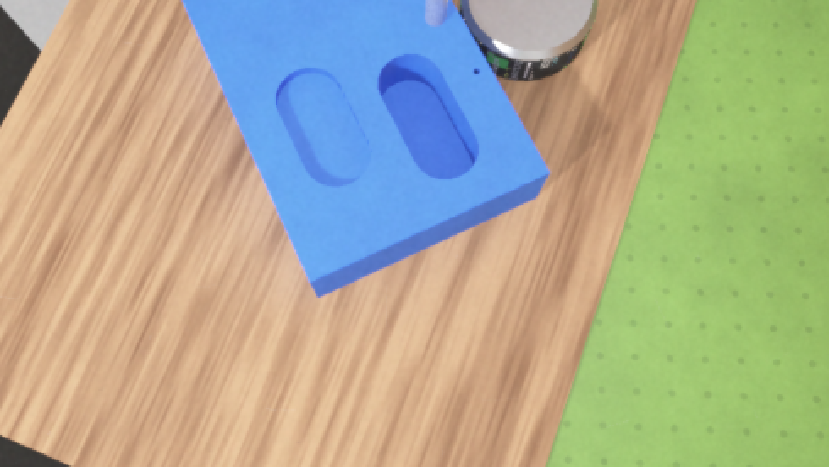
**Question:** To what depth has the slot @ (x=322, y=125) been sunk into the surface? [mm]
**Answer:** 7

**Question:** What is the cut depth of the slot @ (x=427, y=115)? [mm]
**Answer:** 33

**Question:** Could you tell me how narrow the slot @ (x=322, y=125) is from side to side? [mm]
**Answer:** 40

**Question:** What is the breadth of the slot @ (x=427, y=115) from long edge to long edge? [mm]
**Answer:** 39

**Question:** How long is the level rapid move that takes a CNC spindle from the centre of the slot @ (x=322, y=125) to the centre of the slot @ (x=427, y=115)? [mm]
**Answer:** 62

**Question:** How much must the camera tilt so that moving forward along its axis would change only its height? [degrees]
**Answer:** 17

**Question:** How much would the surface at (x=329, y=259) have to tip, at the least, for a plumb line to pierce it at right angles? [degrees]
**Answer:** 0

